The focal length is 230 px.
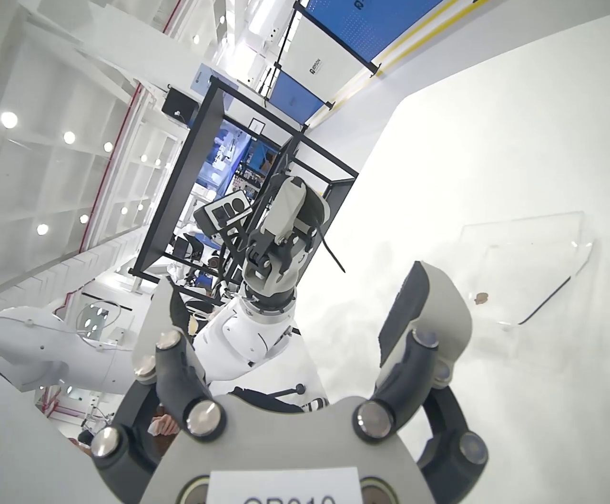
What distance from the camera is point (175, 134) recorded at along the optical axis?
170.54 inches

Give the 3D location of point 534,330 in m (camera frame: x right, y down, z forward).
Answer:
(0.198, 0.073, 0.176)

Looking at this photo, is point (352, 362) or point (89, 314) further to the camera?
point (89, 314)

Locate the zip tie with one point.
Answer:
[332, 255]

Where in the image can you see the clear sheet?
(524, 257)

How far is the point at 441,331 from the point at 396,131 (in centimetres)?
55.4

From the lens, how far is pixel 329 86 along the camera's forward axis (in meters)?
3.34

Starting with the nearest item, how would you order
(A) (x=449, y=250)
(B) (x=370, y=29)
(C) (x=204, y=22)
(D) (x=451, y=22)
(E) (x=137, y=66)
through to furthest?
1. (A) (x=449, y=250)
2. (D) (x=451, y=22)
3. (B) (x=370, y=29)
4. (E) (x=137, y=66)
5. (C) (x=204, y=22)

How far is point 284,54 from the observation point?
10.296 feet

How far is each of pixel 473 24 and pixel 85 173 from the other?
4.99 meters

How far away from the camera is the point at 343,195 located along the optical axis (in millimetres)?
1106

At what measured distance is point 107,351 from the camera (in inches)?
16.06

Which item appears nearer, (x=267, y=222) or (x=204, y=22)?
(x=267, y=222)

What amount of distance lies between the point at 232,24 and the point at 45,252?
5.04m

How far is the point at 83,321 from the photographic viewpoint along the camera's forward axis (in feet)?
13.40

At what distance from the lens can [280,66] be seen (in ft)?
11.04

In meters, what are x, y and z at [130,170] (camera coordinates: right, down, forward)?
(-3.277, -1.413, 4.365)

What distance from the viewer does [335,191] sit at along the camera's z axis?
1212 millimetres

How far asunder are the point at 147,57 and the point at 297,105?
2333 mm
